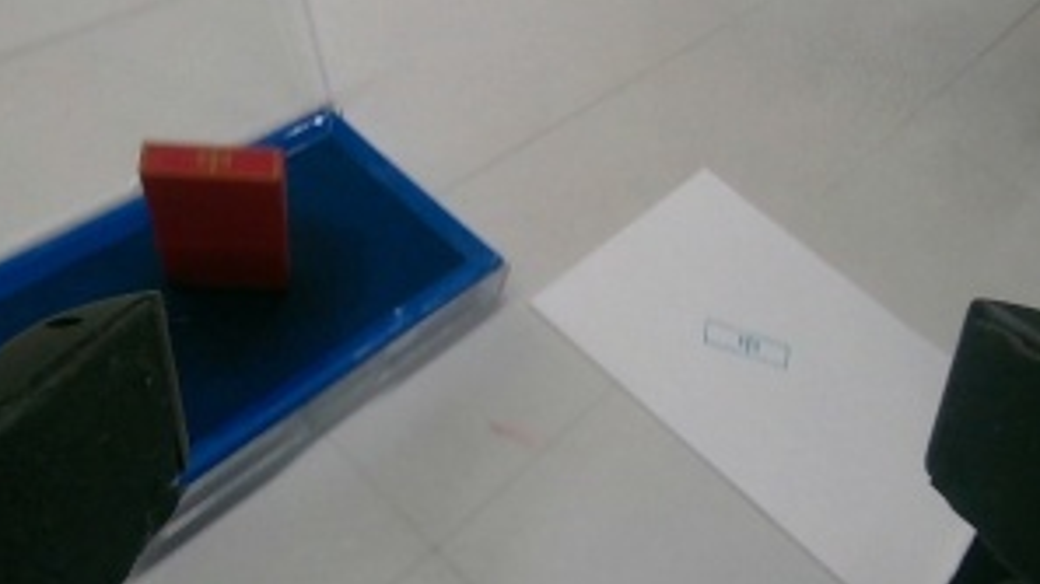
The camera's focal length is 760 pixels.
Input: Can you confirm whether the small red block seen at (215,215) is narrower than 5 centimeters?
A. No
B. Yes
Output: B.
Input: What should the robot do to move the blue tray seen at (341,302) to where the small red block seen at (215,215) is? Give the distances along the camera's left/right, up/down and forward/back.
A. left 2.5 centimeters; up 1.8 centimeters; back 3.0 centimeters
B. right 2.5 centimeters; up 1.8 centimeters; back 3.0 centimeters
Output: A.
